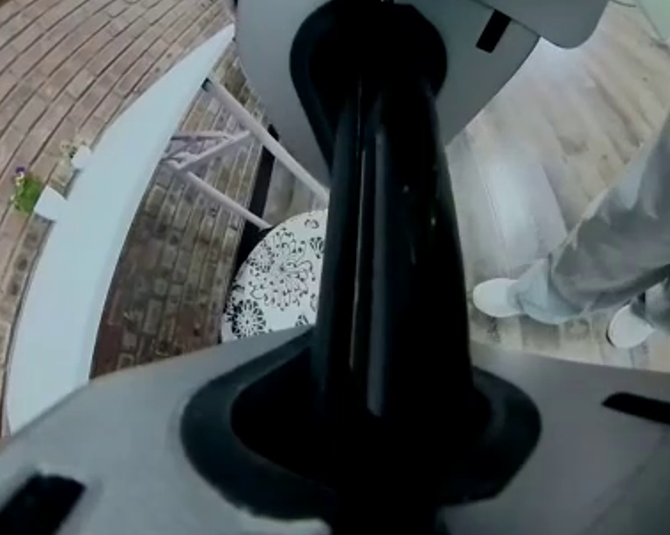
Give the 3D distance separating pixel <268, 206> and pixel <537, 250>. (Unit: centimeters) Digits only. 114
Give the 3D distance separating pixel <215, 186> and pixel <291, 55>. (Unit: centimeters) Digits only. 112
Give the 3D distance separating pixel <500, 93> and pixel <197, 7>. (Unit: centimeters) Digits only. 152
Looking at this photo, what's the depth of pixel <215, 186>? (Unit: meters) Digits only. 1.05
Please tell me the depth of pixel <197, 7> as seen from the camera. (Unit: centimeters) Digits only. 83
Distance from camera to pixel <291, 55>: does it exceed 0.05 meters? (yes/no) Yes.
